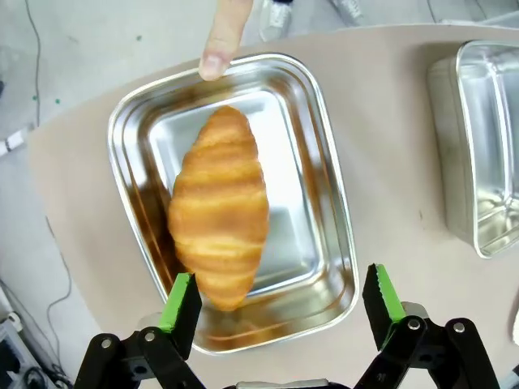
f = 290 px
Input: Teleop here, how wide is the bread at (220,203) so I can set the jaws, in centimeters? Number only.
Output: 6.5
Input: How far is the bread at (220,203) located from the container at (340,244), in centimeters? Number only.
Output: 8.4
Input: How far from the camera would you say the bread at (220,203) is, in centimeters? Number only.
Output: 17.7
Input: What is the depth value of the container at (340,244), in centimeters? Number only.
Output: 19.0
